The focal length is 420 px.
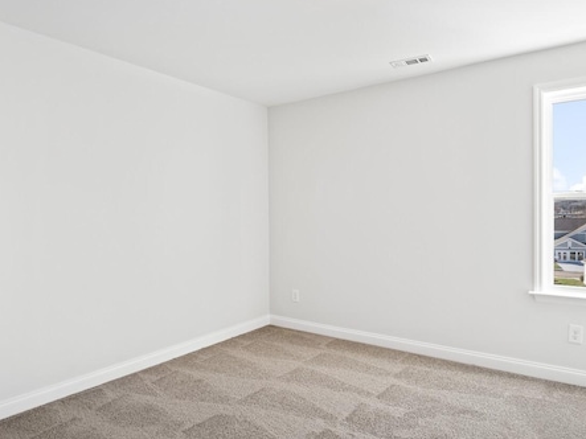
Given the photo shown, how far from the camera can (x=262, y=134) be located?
464 centimetres

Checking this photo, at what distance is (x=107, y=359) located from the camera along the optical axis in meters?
3.26

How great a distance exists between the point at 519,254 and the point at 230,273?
261 cm

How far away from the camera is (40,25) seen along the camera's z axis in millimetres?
2732

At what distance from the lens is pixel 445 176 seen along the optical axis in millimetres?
3494

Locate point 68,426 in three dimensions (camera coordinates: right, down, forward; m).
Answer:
(-1.31, 1.22, 2.57)

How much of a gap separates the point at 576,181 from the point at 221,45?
2.75m

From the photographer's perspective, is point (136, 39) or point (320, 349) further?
point (320, 349)

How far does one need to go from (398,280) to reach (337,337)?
89 centimetres

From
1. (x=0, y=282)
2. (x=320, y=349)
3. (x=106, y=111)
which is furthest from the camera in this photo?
(x=320, y=349)

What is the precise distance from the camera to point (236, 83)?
3872 millimetres

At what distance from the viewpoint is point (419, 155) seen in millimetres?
3632

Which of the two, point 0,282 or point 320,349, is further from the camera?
point 320,349

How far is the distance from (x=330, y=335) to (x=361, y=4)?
3008 millimetres

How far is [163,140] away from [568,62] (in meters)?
3.16

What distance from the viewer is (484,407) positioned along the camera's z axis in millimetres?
2638

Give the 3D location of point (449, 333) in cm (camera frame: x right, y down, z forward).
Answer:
(131, 96, 350)

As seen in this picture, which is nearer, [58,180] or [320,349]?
[58,180]

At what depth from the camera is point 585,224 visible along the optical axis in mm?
2991

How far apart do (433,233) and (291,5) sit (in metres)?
2.13

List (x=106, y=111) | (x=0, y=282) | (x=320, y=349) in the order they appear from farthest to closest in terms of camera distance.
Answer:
1. (x=320, y=349)
2. (x=106, y=111)
3. (x=0, y=282)

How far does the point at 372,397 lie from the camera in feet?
9.33

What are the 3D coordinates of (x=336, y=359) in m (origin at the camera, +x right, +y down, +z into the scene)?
(0.37, 1.18, 3.58)
